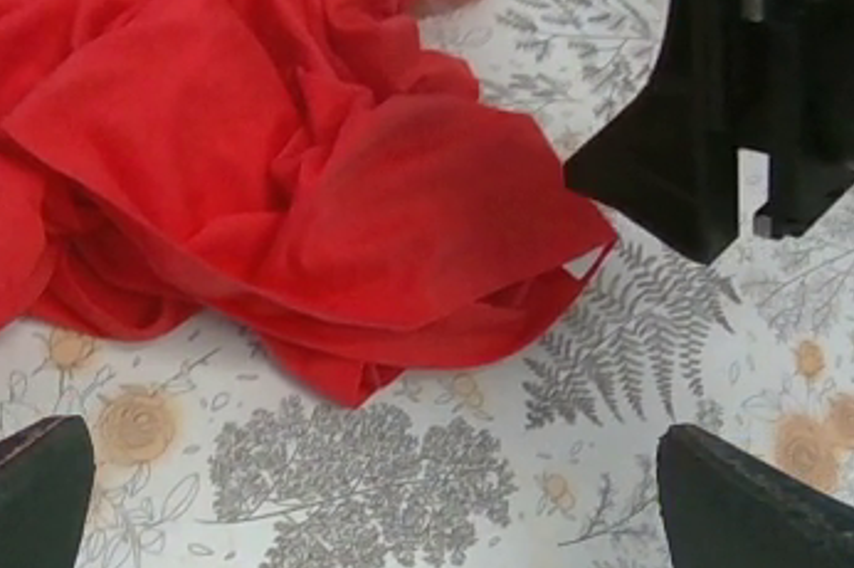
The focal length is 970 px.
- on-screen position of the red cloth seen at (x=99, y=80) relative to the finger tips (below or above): Above.
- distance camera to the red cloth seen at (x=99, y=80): 33.0 cm.
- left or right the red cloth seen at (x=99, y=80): Left.
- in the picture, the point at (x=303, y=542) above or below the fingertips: Below.
